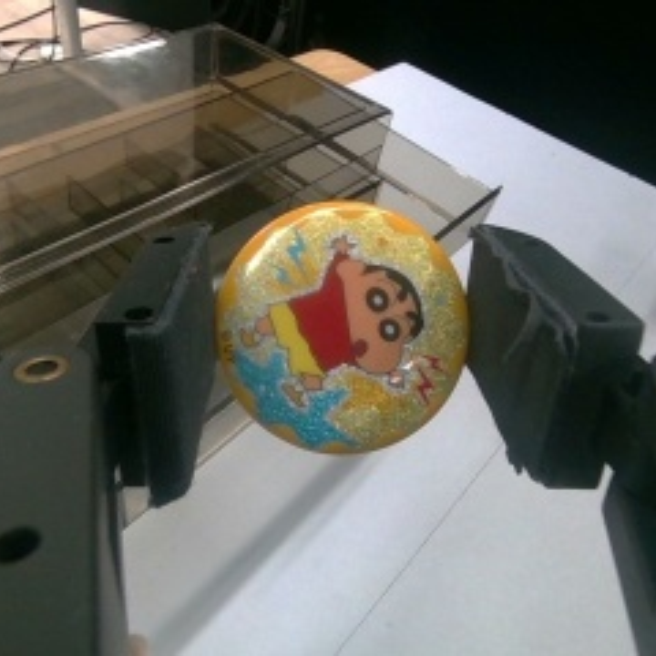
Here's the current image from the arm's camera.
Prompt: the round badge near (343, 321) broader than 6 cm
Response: no

